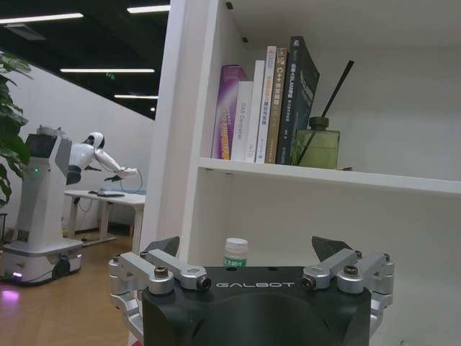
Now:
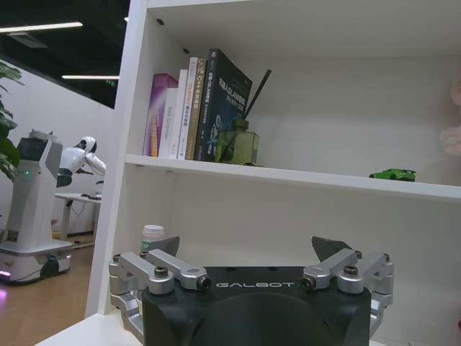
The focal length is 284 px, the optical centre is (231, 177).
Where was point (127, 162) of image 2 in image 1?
[199, 166]
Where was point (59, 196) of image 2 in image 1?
[68, 194]
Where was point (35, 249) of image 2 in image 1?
[47, 249]
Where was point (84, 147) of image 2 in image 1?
[92, 143]
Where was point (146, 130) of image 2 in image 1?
[215, 129]
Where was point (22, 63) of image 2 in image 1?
[20, 56]
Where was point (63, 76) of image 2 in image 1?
[61, 70]
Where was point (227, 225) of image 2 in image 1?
[292, 232]
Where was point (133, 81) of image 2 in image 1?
[206, 74]
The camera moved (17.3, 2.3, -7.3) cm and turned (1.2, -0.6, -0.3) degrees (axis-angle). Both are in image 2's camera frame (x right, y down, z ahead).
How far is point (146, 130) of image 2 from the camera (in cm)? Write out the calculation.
Same point in image 1: (215, 129)
Lens distortion: small
Corrected for the turn = (215, 129) rotated by (-1.2, 0.6, 0.3) degrees = (218, 135)
Parallax in x = 218 - 146 = 72 px
Pixels from centre = 218 - 231 = -13 px
Depth = (focal length * move right - pixels from centre * move ahead) / parallax = (284 * 17.3 - (-13) * (-7.3)) / 72 = (4913.2 - 94.9) / 72 = 4818.3 / 72 = 66.9 cm
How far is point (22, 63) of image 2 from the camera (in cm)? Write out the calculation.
Same point in image 1: (20, 56)
Lens distortion: small
Corrected for the turn = (20, 56) rotated by (-1.2, 0.6, 0.3) degrees = (27, 63)
Parallax in x = 27 - 22 = 5 px, too small to triangulate
Estimated depth ≈ 626.1 cm
